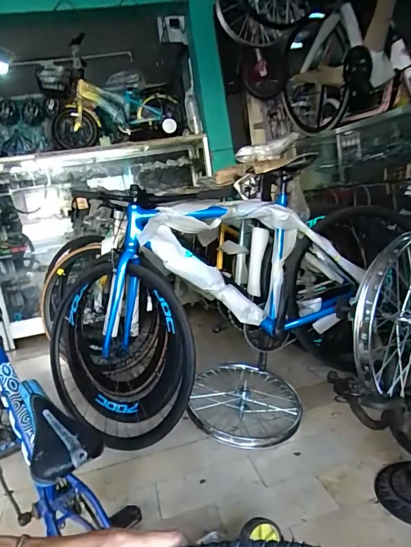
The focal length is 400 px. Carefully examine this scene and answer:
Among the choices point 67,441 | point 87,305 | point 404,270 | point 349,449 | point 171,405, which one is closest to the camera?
point 67,441

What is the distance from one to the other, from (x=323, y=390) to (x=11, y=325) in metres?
1.984

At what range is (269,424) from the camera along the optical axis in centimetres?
143.0

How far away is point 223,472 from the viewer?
123.5 centimetres

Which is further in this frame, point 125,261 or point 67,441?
point 125,261

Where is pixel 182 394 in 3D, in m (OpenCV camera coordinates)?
(-0.078, 0.409, 1.360)

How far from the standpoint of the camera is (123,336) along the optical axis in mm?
1530

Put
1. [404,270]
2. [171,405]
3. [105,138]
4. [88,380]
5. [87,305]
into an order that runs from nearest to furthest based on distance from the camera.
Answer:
1. [404,270]
2. [171,405]
3. [88,380]
4. [87,305]
5. [105,138]

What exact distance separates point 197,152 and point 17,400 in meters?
2.089

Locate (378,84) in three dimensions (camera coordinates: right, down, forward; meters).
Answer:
(0.790, -0.863, 1.839)

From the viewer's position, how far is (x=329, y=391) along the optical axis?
1.507 m

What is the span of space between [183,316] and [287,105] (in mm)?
1740

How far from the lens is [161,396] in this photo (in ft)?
4.728

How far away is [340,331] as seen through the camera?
1.714m

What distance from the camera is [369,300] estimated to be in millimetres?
820

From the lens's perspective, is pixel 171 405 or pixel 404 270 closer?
pixel 404 270

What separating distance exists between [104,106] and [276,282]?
1825 mm

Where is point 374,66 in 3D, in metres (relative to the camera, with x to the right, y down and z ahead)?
(0.730, -0.896, 1.743)

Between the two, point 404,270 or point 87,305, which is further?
point 87,305

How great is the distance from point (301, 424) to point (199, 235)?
103.9cm

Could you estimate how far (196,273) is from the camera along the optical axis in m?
1.432

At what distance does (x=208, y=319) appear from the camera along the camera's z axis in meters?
2.561

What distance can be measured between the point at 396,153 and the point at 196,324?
1.470m
